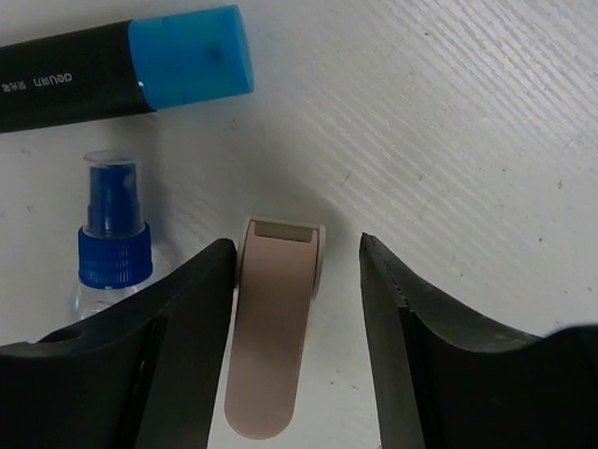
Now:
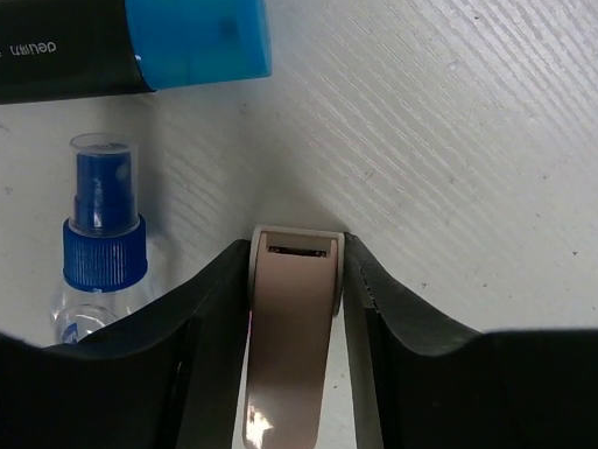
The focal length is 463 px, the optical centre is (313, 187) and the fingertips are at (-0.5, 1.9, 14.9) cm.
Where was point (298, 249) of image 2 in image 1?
[283, 237]
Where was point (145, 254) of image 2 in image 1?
[150, 257]
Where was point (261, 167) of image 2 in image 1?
[250, 175]
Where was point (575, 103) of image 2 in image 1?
[521, 102]
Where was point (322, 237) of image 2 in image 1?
[305, 227]
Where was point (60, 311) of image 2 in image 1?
[76, 309]
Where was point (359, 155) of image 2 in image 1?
[336, 159]
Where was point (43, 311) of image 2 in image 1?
[61, 310]
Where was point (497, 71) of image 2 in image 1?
[449, 78]
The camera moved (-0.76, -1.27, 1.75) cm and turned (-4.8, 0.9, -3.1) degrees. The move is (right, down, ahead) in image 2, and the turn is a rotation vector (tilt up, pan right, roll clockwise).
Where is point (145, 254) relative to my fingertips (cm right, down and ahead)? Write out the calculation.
Match in image 1: (150, 257)
Lens distortion: small
Corrected for the turn = (150, 257) rotated by (4.8, -0.9, 3.1) degrees = (141, 209)
Parallax in y = 209 − 254 = -45 px
Pixels from centre = 209 − 187 = 22 px
Depth = (focal length × move down − pixels from centre × move ahead) ÷ parallax = (463 × (-1.27) − 22 × 1.75) ÷ (-45) = (-588.01 − 38.5) ÷ (-45) = -626.51 ÷ (-45) = 13.9 cm
Right of the camera = (x − centre x) × depth ÷ focal length = (145 − 313) × 13.9 ÷ 463 = -5.0 cm
Down from the camera = (y − centre y) × depth ÷ focal length = (254 − 187) × 13.9 ÷ 463 = 2.0 cm
From the fingertips = (right, down, depth) − fingertips = (-5.0, 2.0, 13.9) − (-0.5, 1.9, 14.9) = (-4.5, 0.1, -1.0) cm
Between the fingers? maybe
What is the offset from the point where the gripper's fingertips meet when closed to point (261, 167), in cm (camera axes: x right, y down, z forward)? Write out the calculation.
Match in image 1: (250, 175)
Lens distortion: small
Corrected for the turn = (250, 175) rotated by (4.8, -0.9, 3.1) degrees = (244, 132)
Parallax in y = 132 − 167 = -35 px
Pixels from centre = 132 − 187 = -55 px
Depth = (focal length × move down − pixels from centre × move ahead) ÷ parallax = (463 × (-1.27) − (-55) × 1.75) ÷ (-35) = (-588.01 − (-96.25)) ÷ (-35) = -491.76 ÷ (-35) = 14.1 cm
Right of the camera = (x − centre x) × depth ÷ focal length = (261 − 313) × 14.1 ÷ 463 = -1.6 cm
Down from the camera = (y − centre y) × depth ÷ focal length = (167 − 187) × 14.1 ÷ 463 = -0.6 cm
From the fingertips = (right, down, depth) − fingertips = (-1.6, -0.6, 14.1) − (-0.5, 1.9, 14.9) = (-1.1, -2.5, -0.8) cm
Between the fingers? no
